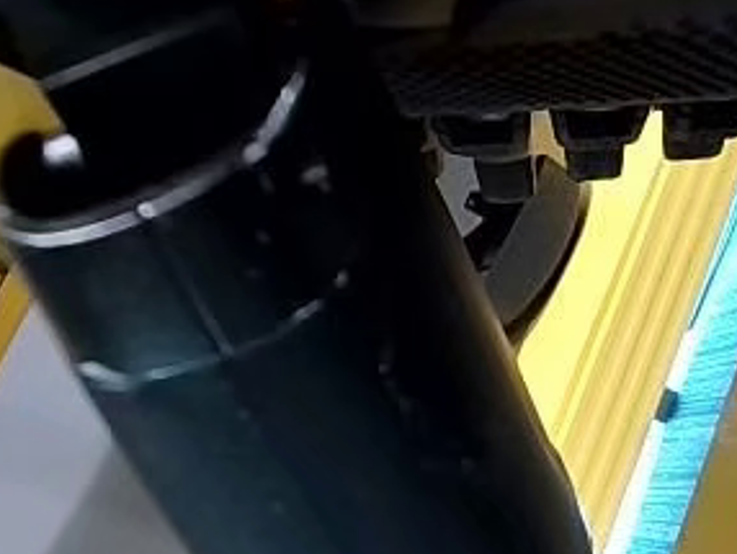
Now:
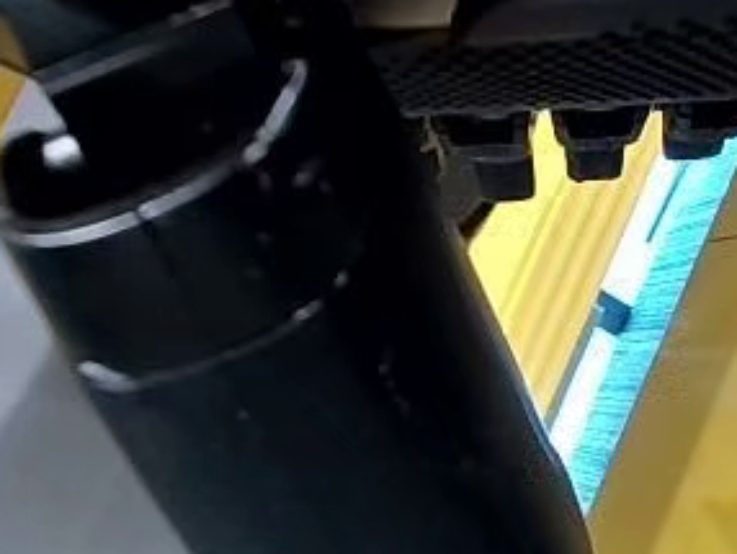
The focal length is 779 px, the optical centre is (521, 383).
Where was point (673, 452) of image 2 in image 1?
out of view
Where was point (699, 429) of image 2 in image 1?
out of view
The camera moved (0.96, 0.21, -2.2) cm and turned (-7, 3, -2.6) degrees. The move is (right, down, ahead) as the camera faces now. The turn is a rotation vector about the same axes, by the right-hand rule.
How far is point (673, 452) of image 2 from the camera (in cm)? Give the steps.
Same point in image 1: out of view, so can't triangulate
Estimated depth: about 76.2 cm
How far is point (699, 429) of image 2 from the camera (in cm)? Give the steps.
Same point in image 1: out of view, so can't triangulate
Estimated depth: about 74.1 cm
